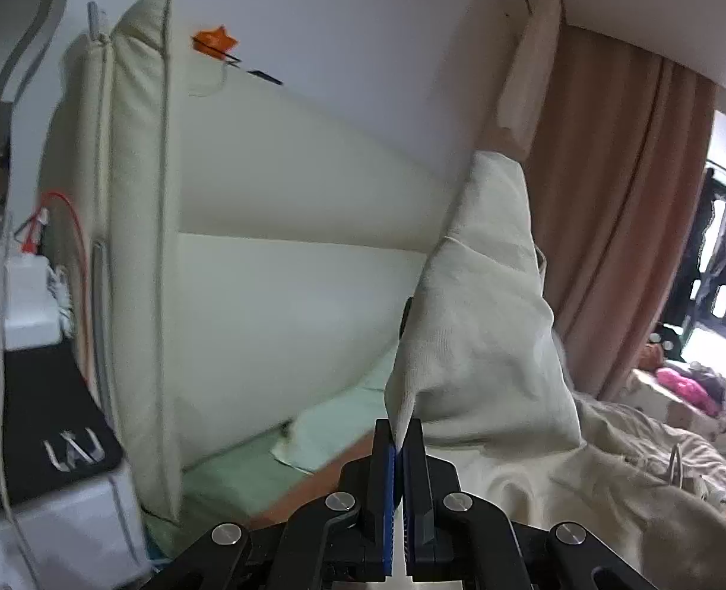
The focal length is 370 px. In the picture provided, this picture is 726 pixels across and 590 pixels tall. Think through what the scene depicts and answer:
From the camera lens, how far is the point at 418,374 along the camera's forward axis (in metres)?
0.120

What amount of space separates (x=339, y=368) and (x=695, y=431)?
193.9cm

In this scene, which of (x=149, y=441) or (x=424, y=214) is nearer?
(x=149, y=441)

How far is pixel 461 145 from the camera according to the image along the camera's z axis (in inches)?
53.75

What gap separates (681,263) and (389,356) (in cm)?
191.6

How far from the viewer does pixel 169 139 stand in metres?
0.329

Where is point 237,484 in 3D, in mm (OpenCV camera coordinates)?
(-227, 323, 552)

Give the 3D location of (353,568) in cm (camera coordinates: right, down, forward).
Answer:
(-0.3, 5.5, 5.9)

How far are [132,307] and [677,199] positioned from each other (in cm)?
204.2

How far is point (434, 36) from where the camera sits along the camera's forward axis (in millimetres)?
930

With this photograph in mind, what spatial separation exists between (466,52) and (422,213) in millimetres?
685

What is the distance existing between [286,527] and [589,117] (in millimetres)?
2050

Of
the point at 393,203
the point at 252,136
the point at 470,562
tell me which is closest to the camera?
the point at 470,562

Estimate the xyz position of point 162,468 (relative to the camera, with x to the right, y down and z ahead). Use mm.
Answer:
(-284, 228, 410)

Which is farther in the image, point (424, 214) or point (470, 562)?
point (424, 214)

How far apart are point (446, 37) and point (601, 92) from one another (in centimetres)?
105.4

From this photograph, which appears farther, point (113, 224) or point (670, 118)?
point (670, 118)

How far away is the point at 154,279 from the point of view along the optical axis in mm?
358

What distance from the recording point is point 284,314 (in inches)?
26.21

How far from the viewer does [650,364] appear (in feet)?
5.418

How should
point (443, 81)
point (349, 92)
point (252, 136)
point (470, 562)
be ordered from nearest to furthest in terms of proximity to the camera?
point (470, 562)
point (252, 136)
point (349, 92)
point (443, 81)

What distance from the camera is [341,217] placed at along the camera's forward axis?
0.771 m

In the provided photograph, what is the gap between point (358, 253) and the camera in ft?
2.855
